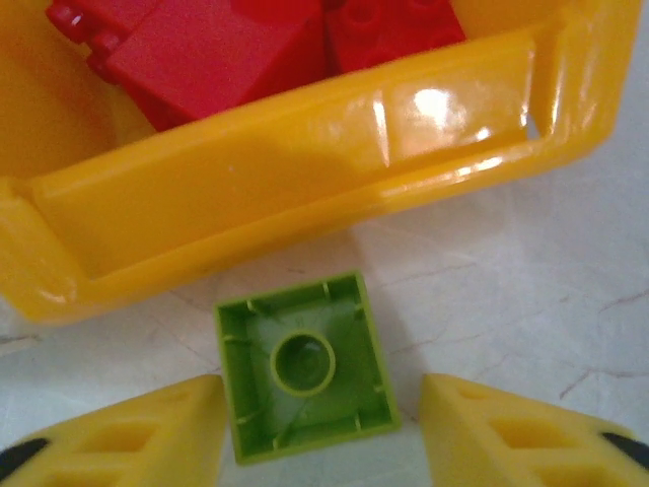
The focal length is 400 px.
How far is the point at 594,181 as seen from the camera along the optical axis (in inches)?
4.22

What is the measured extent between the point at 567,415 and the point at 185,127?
0.08 meters

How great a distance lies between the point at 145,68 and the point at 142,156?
0.098ft

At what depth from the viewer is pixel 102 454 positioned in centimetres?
5.9

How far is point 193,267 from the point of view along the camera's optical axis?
7.6 cm

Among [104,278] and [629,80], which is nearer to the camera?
[104,278]

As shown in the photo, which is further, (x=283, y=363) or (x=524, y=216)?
(x=524, y=216)

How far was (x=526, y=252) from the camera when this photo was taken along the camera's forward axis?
0.340 ft

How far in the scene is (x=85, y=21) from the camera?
0.09 meters

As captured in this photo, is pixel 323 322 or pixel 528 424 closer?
pixel 528 424

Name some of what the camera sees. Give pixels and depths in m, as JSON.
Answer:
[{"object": "orange-yellow container", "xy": [303, 193], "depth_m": 0.074}]

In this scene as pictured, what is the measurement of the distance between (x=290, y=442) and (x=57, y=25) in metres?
0.11

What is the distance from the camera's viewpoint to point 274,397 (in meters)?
0.09

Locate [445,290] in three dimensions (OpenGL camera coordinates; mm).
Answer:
(33, -12, -103)

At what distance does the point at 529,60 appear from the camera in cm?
7.0

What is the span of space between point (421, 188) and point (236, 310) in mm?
46

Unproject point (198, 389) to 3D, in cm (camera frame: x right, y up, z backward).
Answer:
(-2.4, -2.9, -8.1)

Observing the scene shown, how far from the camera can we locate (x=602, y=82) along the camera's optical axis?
0.233ft
